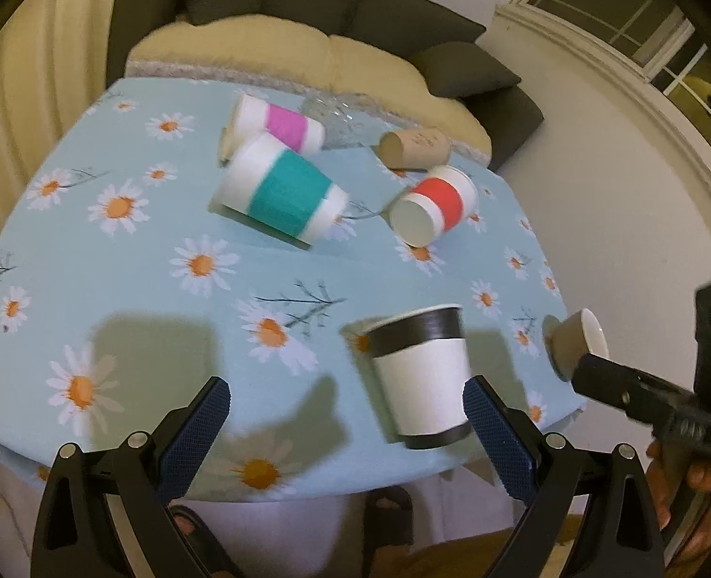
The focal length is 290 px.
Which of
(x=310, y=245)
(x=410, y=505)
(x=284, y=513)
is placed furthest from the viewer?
(x=410, y=505)

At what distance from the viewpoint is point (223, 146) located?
255mm

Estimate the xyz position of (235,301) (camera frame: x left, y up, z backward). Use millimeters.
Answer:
(87, -8, -200)

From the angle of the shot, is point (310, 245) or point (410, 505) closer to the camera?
point (310, 245)

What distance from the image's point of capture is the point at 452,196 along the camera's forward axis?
0.937ft

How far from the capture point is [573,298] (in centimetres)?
65.0

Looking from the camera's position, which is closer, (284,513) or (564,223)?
(284,513)

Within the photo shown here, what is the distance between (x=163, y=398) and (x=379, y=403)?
0.155m

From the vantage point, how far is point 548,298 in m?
0.412

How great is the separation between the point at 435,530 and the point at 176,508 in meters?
0.627

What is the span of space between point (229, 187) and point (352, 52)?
2.824 feet

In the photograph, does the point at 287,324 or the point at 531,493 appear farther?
the point at 287,324

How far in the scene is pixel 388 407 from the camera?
211 mm

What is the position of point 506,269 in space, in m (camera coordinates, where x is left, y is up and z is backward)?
(-0.218, 0.029, -0.383)

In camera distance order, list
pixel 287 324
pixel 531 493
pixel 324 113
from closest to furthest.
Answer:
pixel 531 493
pixel 287 324
pixel 324 113

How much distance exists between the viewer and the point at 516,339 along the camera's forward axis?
0.320 meters

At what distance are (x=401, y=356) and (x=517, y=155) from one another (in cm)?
99.5

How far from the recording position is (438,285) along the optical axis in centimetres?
30.0

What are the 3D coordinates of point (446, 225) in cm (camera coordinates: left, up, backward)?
(-9.3, 6.5, -28.6)

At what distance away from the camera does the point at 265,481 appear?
0.149 m

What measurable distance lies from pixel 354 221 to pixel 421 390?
0.596ft

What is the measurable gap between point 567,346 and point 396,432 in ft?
0.922

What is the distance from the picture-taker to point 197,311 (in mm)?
183
